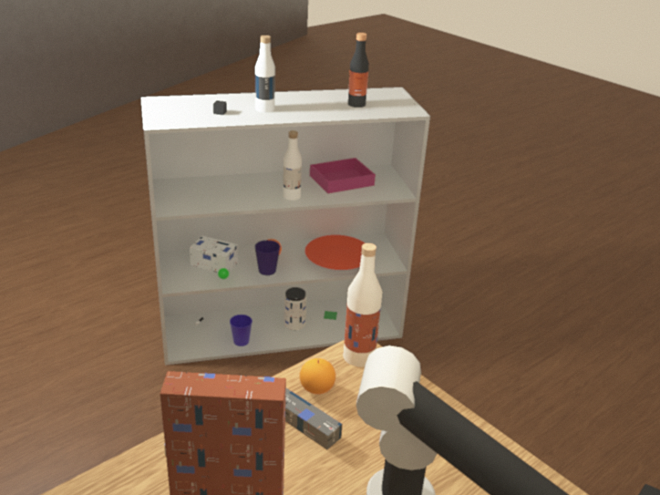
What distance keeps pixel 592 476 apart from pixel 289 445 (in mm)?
1243

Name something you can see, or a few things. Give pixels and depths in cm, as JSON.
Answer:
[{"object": "box", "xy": [312, 420], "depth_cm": 147.3}, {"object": "bottle", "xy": [363, 311], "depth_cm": 160.5}]

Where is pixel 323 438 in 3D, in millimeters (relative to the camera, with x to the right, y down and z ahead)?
(-14, 382, 1455)

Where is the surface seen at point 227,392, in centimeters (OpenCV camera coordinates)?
(-16.4, 23.2, 116.3)

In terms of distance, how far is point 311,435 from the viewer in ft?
4.849

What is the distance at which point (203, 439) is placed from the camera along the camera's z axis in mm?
1203

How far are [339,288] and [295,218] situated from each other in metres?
0.392

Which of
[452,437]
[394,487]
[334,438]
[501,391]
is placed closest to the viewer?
[452,437]

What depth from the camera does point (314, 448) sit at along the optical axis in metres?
1.465

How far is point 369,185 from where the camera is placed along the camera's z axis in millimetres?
2566

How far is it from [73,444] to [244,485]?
122.6 centimetres

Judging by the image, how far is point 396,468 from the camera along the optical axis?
126.4 centimetres

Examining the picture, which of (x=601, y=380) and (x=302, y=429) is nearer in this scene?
(x=302, y=429)

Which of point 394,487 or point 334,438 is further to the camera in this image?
point 334,438

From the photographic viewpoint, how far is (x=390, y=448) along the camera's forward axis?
121.7 cm

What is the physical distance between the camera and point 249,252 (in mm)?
2717

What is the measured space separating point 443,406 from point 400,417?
2.80 inches

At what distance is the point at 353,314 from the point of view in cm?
161.9
